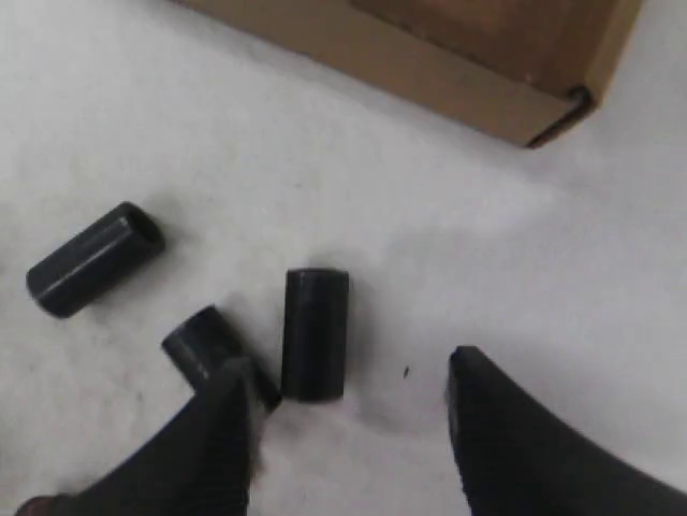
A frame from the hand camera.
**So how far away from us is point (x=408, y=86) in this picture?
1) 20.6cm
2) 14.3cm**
2

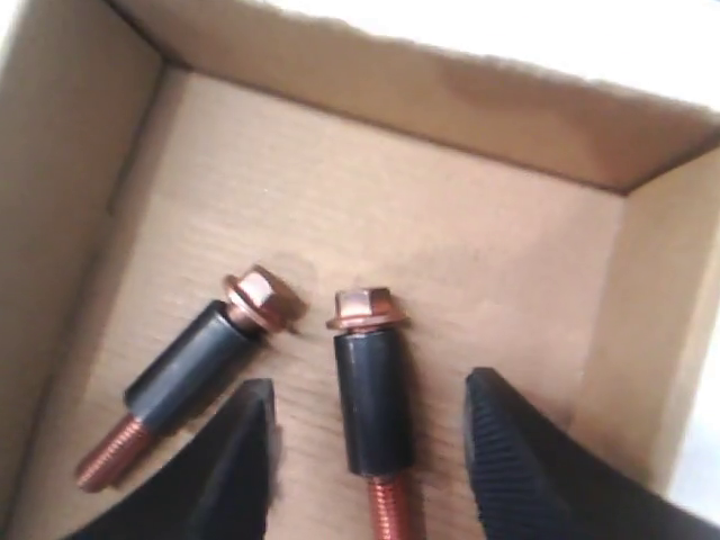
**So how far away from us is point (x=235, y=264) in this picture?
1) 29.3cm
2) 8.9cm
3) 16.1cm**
3

